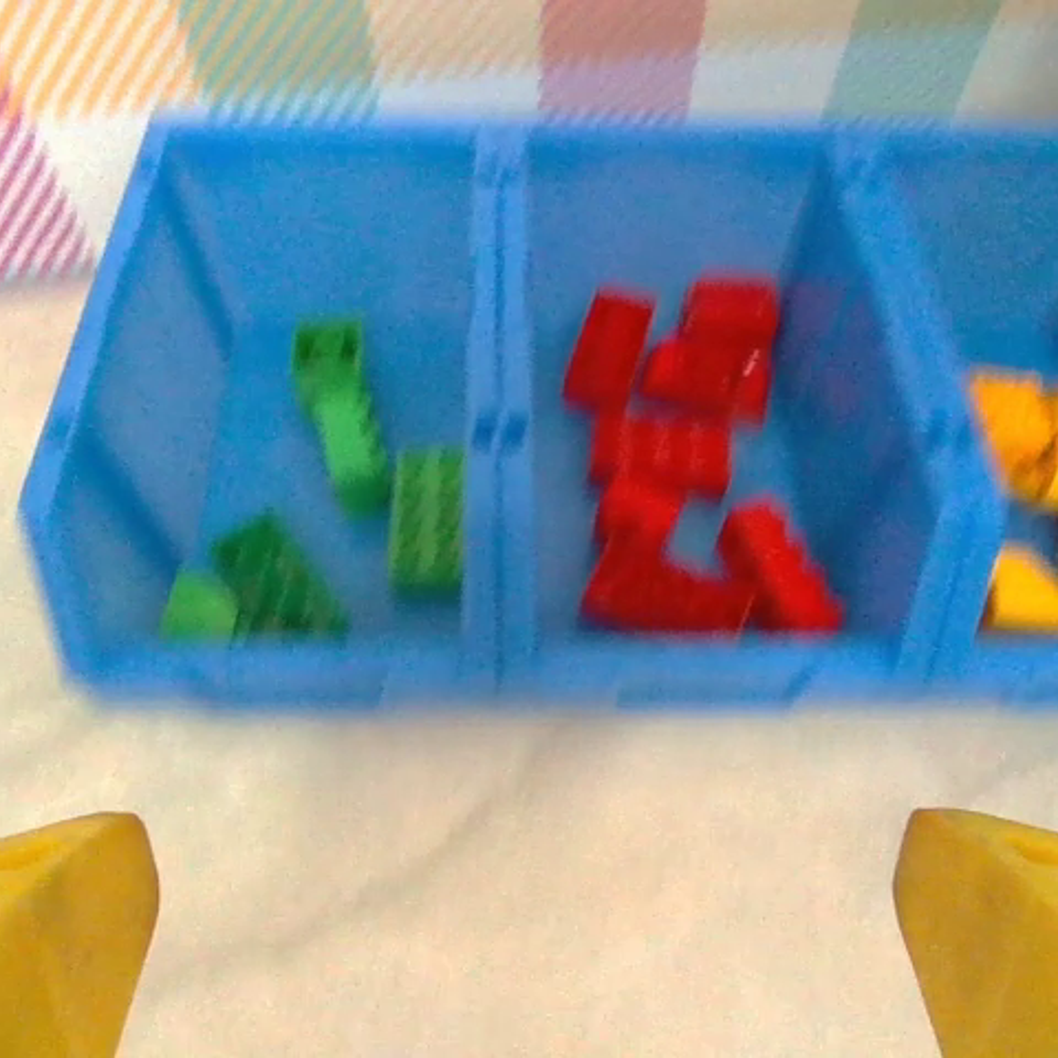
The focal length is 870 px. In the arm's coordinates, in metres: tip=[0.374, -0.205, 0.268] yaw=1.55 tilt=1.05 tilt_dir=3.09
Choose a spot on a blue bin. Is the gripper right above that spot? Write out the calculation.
Blue bin: at (706, 668)
Where the gripper would land: (489, 1031)
Gap right in the picture ~ 0.075 m
Gap up in the picture ~ 0.108 m
Picture right, in the arm's axes = (cos(yaw), sin(yaw)) = (cos(1.55), sin(1.55)) = (0.021, 1.000)
Picture up, in the arm's axes = (-sin(yaw), cos(yaw)) = (-1.000, 0.021)
Move = gap right * picture right + gap up * picture up = 0.075 * (0.021, 1.000) + 0.108 * (-1.000, 0.021) = (-0.106, 0.077) m
New position = tip + move = (0.374, -0.205) + (-0.106, 0.077) = (0.268, -0.128) m
Length of the move = sqrt((-0.106)**2 + 0.077**2) = 0.131 m
Lined up (within 0.02 m)? 0.131 >= 0.02, so no
